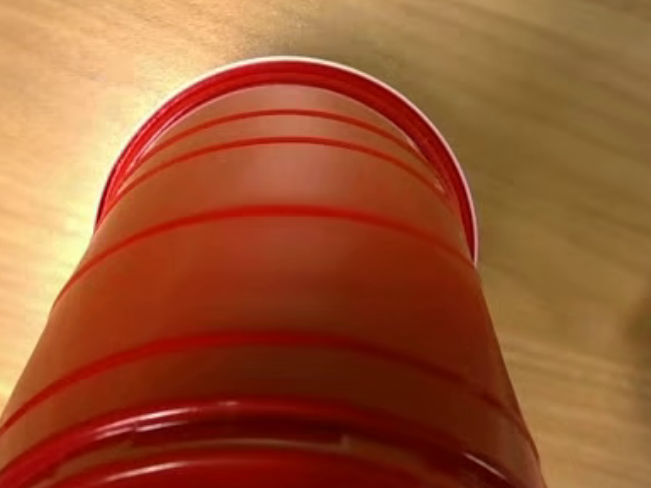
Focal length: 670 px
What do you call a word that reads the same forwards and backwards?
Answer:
A palindrome
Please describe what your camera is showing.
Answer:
A red plastic cup with ridges around its sides is seen close up, its white-edged rim towards a light wood-grain surface.
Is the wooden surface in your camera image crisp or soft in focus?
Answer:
Soft and slightly blurry
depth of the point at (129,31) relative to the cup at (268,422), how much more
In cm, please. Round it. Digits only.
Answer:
12
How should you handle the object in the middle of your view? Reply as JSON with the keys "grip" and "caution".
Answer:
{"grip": "hold it gently around the sides", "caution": "avoid squeezing hard, as thin plastic can dent or crack"}
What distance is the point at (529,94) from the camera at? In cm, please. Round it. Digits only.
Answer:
18
